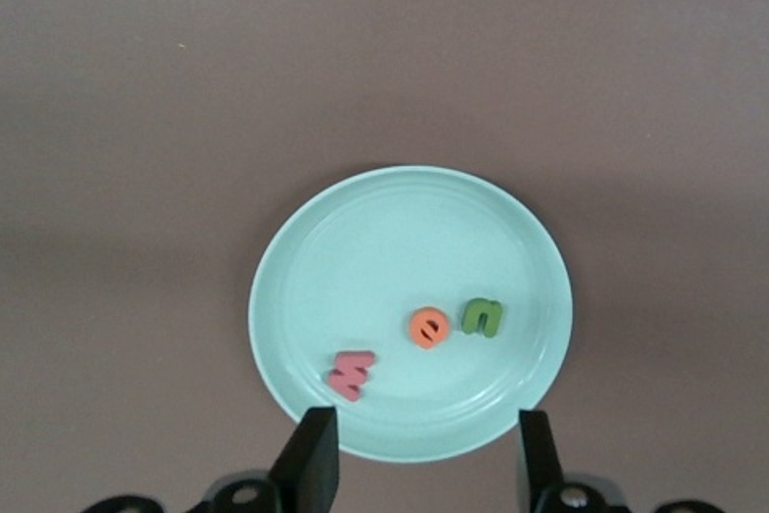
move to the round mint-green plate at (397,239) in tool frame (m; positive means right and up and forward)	-0.033, 0.019, 0.230
